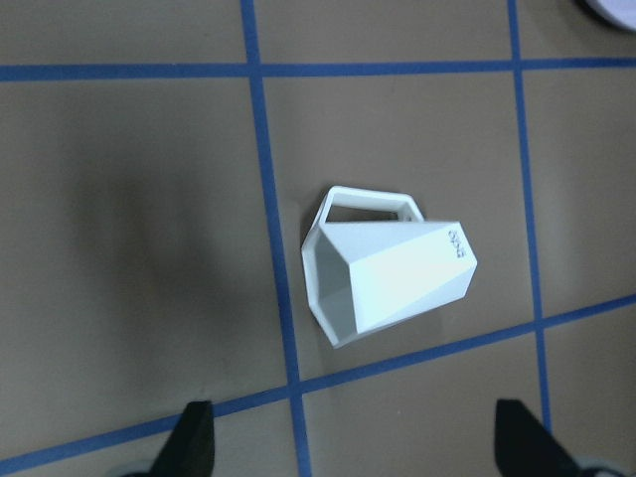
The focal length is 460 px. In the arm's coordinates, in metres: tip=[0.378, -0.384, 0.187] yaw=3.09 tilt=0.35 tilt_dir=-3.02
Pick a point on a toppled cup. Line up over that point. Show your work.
Toppled cup: pixel (388, 273)
Spot straight below the gripper: (251, 308)
Gap right in the picture ≈ 0.076 m
Gap up in the picture ≈ 0.029 m
Picture right, in the arm's axes = (cos(yaw), sin(yaw)) = (cos(3.09), sin(3.09)) = (-0.999, 0.052)
Picture up, in the arm's axes = (-sin(yaw), cos(yaw)) = (-0.052, -0.999)
Move = gap right × picture right + gap up × picture up = 0.076 × (-0.999, 0.052) + 0.029 × (-0.052, -0.999) = (-0.077, -0.025) m
Goal = tip + move = (0.378, -0.384) + (-0.077, -0.025) = (0.301, -0.409) m
Length of the move = √((-0.077)² + (-0.025)²) = 0.081 m
Lined up to begin with (within 0.02 m)? 0.081 ≥ 0.02, so no
